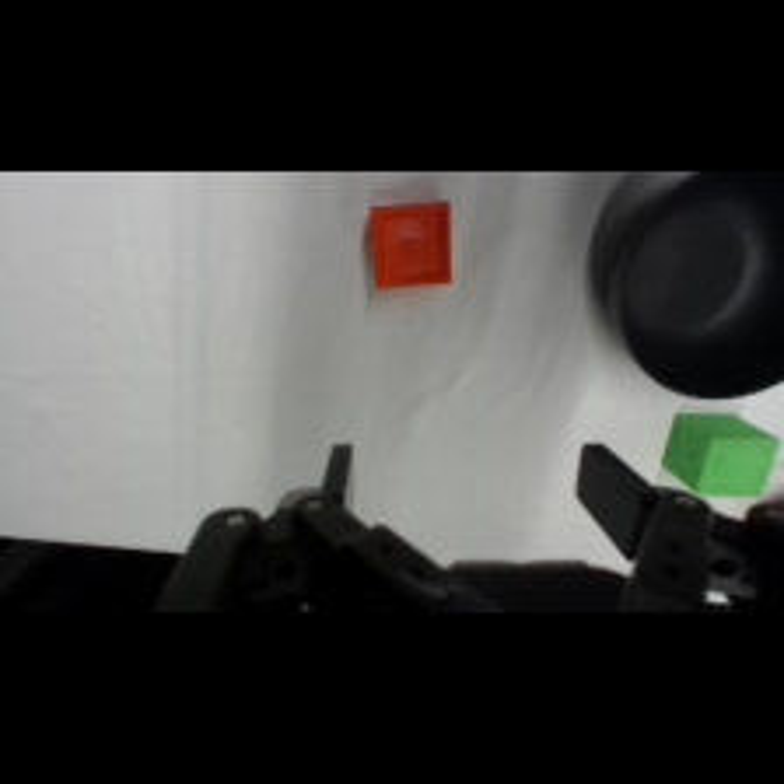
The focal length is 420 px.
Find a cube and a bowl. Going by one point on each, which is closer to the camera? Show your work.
Cube: pixel (411, 243), depth ≈ 29.9 cm
Bowl: pixel (698, 288), depth ≈ 35.5 cm
Compare the depths: 29.9 < 35.5
Closer: cube
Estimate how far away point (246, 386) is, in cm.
38.9
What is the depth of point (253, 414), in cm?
39.9
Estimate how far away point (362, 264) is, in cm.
35.1
